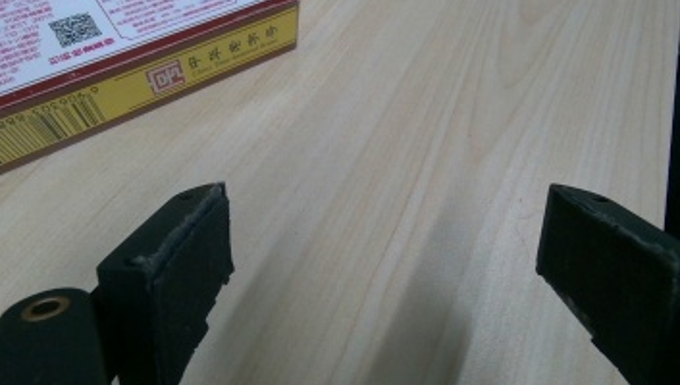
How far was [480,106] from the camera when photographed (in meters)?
0.157

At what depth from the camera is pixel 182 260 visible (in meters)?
0.069

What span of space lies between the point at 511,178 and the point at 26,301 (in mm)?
136

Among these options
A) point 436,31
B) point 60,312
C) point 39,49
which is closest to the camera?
point 60,312

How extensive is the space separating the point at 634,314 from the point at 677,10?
21.3 centimetres

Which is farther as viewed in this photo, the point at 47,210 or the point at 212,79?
the point at 212,79

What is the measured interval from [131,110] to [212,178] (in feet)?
0.114

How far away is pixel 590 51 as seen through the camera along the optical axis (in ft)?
0.591

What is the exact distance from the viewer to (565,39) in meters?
0.182

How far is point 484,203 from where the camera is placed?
13.8cm

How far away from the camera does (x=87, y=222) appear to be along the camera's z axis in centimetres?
11.9

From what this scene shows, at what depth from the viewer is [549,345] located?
0.393 ft

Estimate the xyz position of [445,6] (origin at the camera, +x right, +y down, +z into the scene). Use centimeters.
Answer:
(4.7, -8.2, 18.1)

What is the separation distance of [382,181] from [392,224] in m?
0.015

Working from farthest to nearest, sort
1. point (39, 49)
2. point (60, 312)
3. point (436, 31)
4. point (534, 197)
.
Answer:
point (436, 31) > point (534, 197) > point (39, 49) > point (60, 312)

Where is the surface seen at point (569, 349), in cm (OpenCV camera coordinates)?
(6.6, 4.5, 12.0)

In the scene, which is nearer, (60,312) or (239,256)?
(60,312)

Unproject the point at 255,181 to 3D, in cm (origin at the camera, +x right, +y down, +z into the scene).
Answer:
(-2.7, -0.3, 13.1)

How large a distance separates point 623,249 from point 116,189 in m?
0.128

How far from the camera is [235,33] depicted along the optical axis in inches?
5.32

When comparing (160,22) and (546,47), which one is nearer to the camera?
(160,22)

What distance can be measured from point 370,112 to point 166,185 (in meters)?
0.073

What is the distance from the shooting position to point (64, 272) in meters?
0.113
